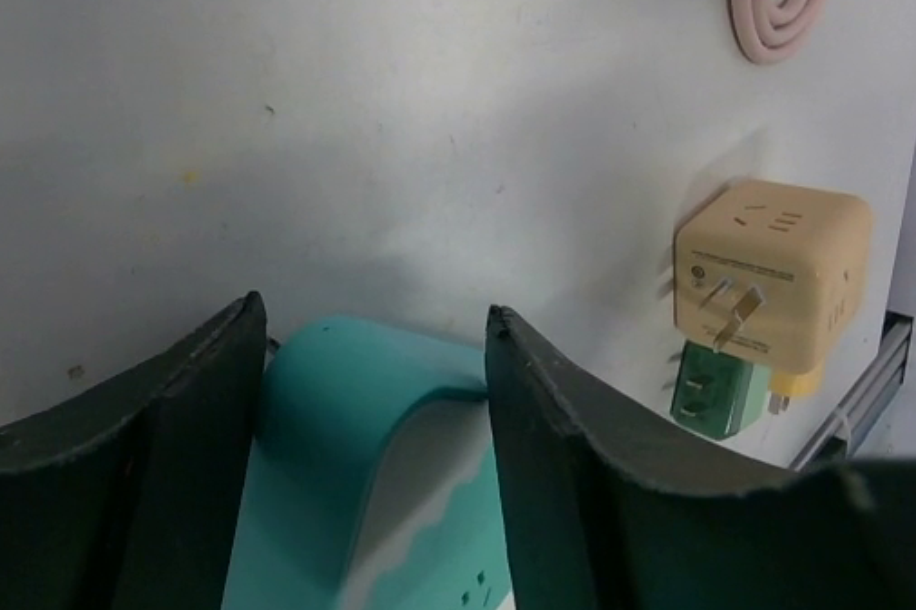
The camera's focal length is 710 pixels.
### To swap the places of the beige cube plug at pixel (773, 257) and the teal power strip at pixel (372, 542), which way in the image must the teal power strip move, left or right?
1. right 2. left
1

### If the two were slid sideways, each keeping its distance from the camera, until they overlapped in the picture, which of the beige cube plug or the teal power strip would be partly hidden?
1. the teal power strip 2. the beige cube plug
2

### If a spotlight crossed the photo starting at the right edge, would it light the beige cube plug before or after lighting the centre?
1. after 2. before
2

### If the photo were rotated 90 degrees clockwise, which would be further left: the teal power strip or the beige cube plug?
1. the teal power strip 2. the beige cube plug
1

